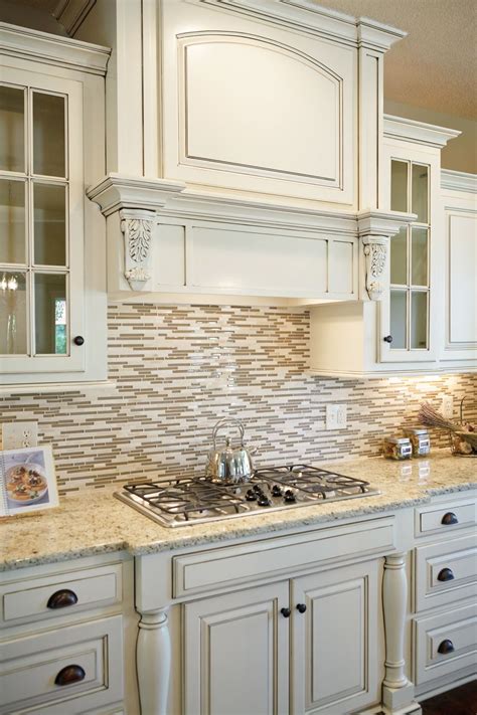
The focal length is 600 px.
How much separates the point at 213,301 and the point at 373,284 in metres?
0.66

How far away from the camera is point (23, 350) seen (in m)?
1.90

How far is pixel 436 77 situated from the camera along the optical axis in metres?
3.05

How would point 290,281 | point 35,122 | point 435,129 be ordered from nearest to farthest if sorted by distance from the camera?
point 35,122
point 290,281
point 435,129

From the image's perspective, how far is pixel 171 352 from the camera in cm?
242

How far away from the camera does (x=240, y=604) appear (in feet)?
6.18

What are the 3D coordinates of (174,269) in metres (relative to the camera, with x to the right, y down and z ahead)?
(-0.22, -0.31, 2.05)

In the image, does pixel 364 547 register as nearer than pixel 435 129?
Yes

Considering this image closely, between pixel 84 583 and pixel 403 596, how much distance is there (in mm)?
1197

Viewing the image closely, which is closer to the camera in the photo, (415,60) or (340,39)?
(340,39)

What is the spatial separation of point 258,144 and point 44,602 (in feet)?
5.57

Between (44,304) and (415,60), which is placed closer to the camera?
(44,304)

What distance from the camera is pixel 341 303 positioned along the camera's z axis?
8.59 ft

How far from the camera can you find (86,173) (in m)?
2.02

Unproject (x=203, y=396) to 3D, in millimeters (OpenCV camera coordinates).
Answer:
(-146, 165, 2500)

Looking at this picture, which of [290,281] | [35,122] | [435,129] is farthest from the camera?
[435,129]

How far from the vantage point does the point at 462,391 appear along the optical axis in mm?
3457

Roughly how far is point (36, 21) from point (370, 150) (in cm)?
143

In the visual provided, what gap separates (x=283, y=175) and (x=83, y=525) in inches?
57.1

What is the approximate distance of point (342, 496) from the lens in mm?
2184

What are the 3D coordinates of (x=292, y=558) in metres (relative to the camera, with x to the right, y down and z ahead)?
(0.18, 0.66, 1.94)

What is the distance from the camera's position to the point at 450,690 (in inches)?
98.0

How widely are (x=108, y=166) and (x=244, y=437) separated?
1247 millimetres
